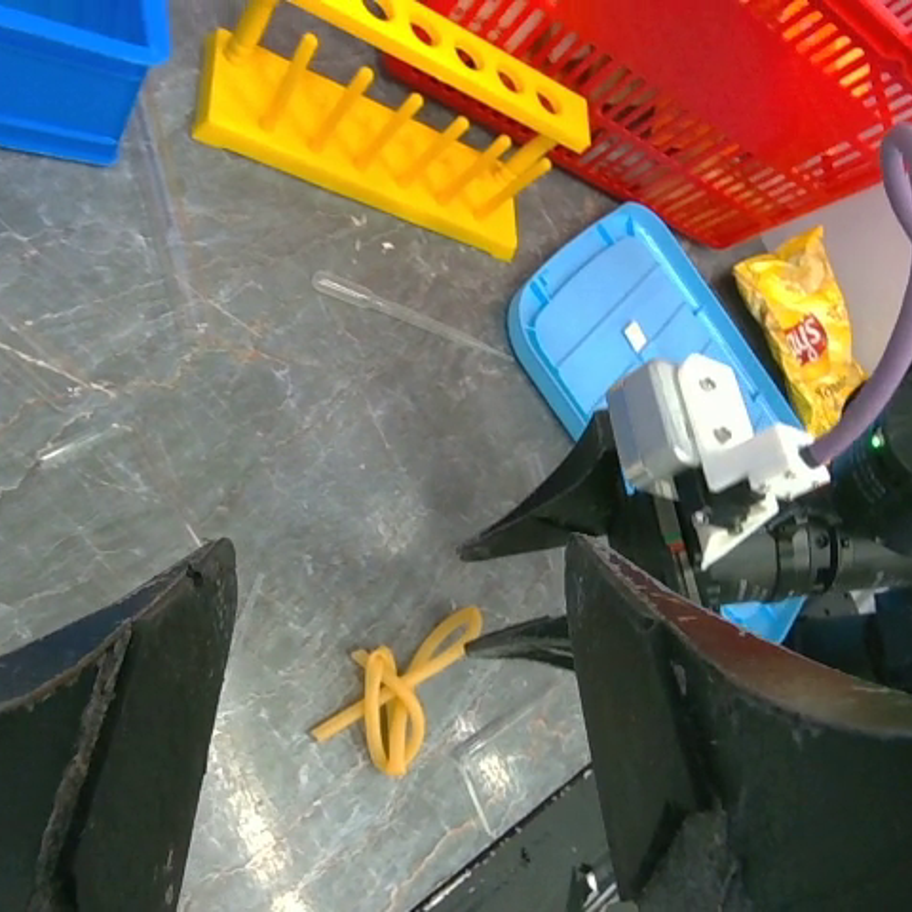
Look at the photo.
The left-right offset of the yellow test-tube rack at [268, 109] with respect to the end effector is 77 millimeters left.
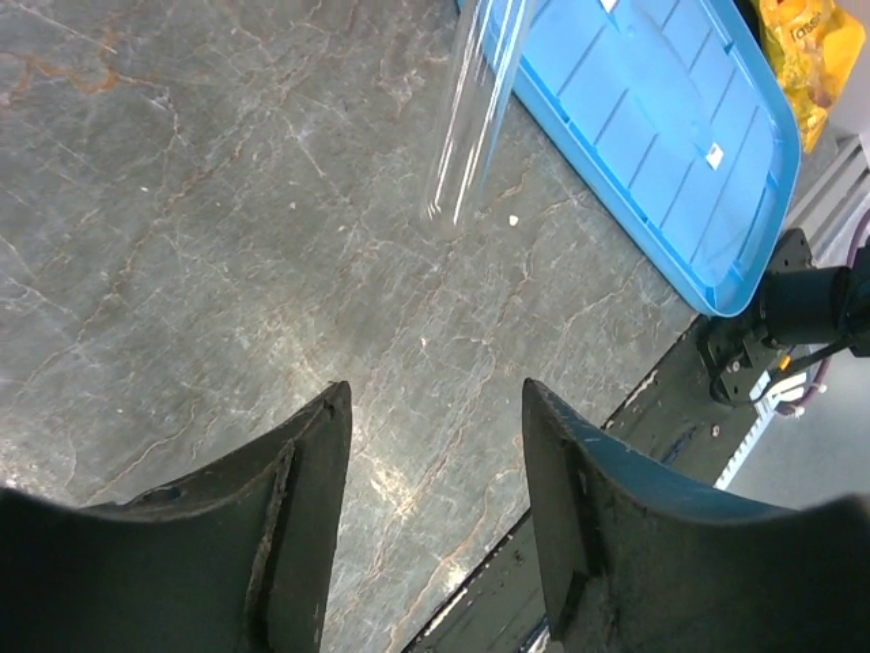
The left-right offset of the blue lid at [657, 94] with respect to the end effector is 164 millimeters right.
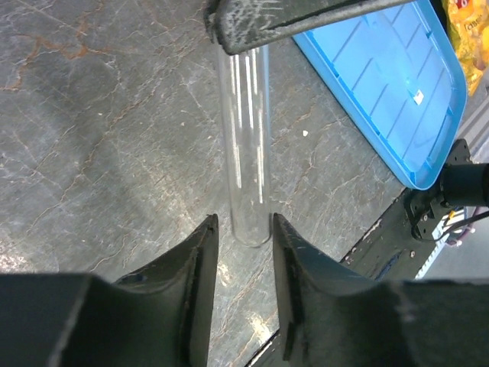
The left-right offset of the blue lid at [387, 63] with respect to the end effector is 185 millimeters right.
